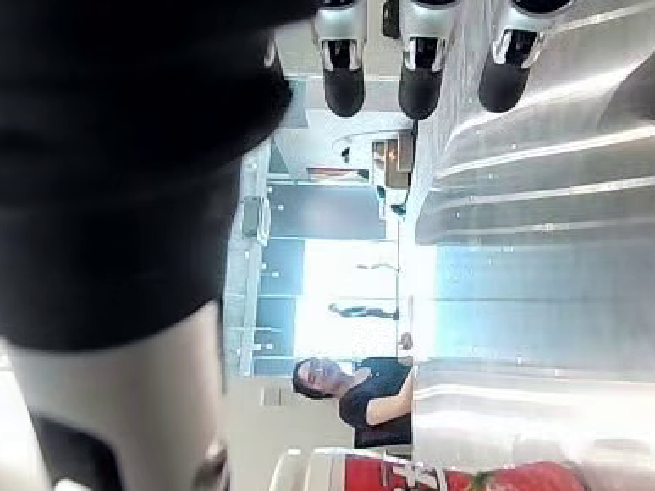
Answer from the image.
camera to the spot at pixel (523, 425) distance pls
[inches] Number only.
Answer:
7.9
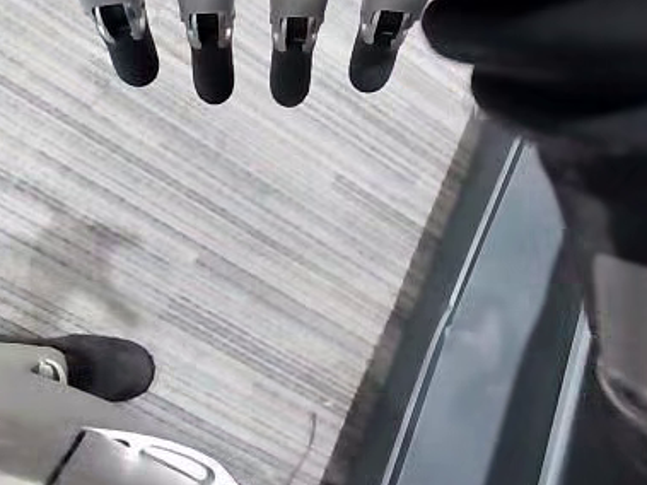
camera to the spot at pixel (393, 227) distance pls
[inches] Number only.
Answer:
28.0
